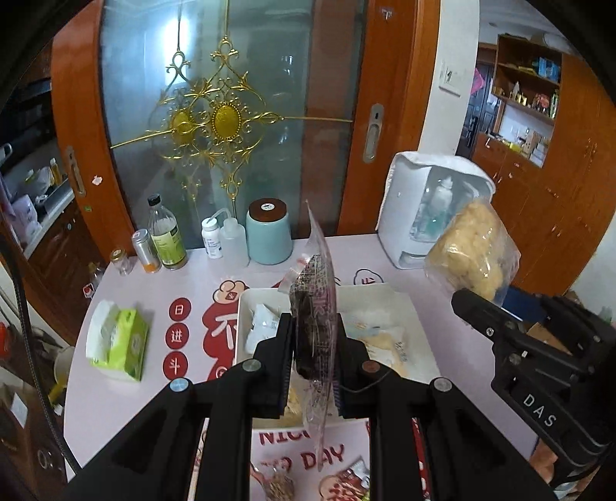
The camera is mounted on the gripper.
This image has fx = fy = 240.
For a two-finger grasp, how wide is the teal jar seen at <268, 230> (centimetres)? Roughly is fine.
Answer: 10 centimeters
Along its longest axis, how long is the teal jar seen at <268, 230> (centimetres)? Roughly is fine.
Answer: 16 centimeters
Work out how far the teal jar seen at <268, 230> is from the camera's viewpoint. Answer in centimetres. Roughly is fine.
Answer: 51 centimeters
